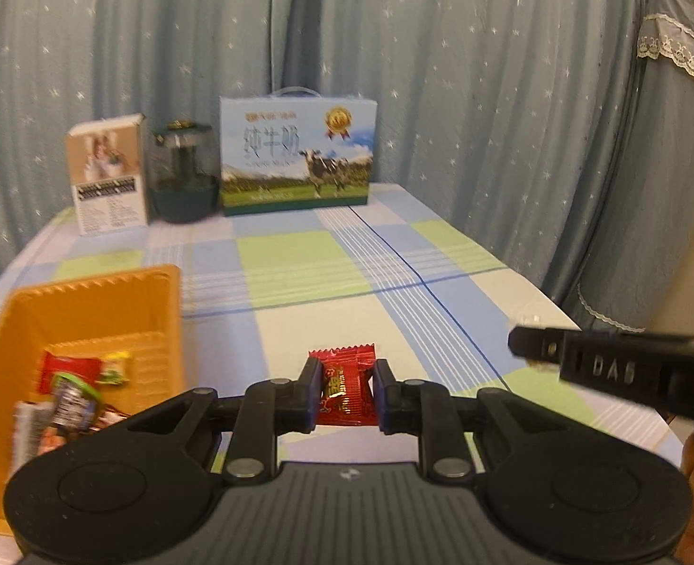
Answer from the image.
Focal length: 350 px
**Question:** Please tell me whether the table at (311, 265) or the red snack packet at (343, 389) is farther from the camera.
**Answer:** the table

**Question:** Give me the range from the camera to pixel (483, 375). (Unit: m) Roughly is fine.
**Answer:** 0.33 metres

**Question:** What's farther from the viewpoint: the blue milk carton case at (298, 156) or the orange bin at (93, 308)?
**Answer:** the blue milk carton case

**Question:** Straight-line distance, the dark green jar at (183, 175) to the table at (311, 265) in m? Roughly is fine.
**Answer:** 0.28 metres

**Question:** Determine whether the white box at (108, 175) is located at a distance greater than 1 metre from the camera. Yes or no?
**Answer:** no

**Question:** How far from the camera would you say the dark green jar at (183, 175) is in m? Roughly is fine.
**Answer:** 0.53 metres

